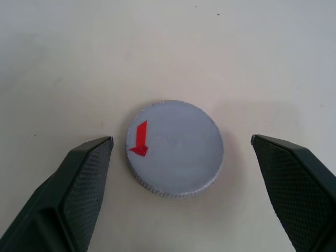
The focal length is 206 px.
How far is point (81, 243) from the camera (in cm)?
6.6
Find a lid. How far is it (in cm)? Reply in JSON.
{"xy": [174, 148], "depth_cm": 9.4}
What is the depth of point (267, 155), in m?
0.09
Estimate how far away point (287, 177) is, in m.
0.07
